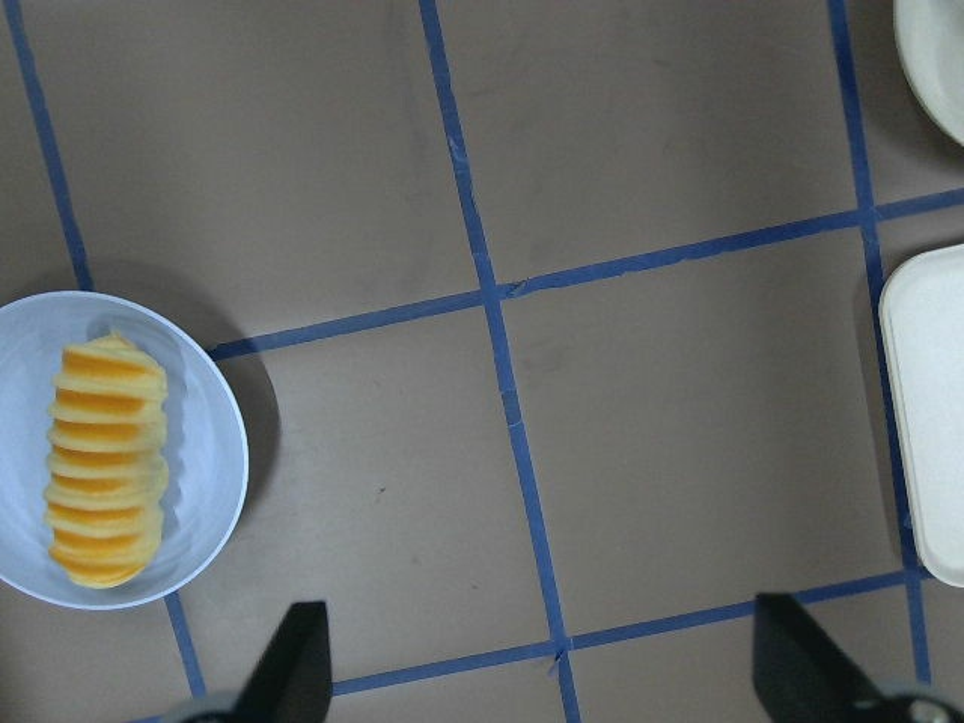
1. Tell me whether the bread at (104, 469) sits left of the fingers. Answer yes or no.
yes
2. how far is the bread at (104, 469) in front of gripper along the direction its pointing
approximately 246 mm
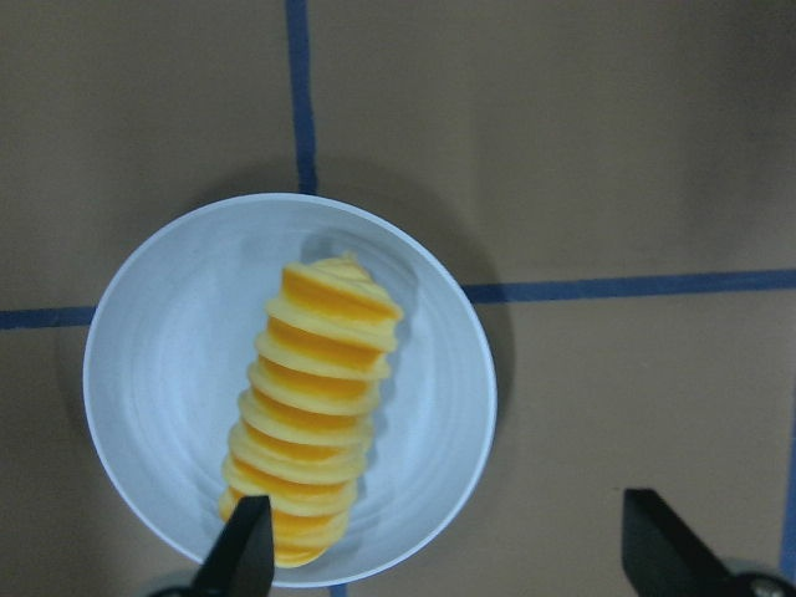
3. Tell me whether the bread at (312, 392) sits left of the fingers. Answer yes or no.
yes
4. how far is the bread at (312, 392) in front of gripper along the direction its pointing
approximately 94 mm
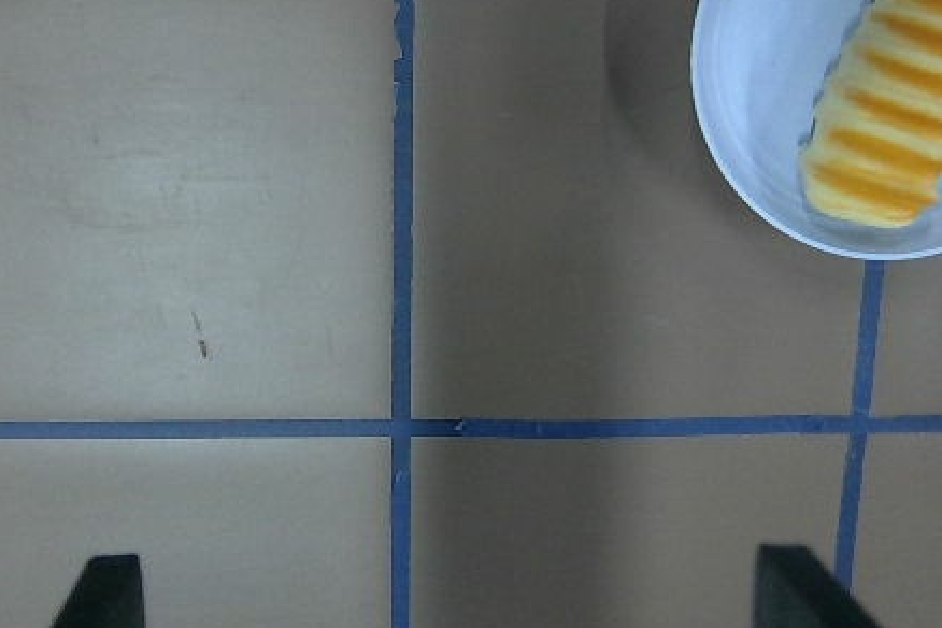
5. Tell me whether the bread sits left of the fingers. Answer yes or no.
no
6. how far is the plate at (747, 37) in front of gripper along the direction its pointing
approximately 330 mm
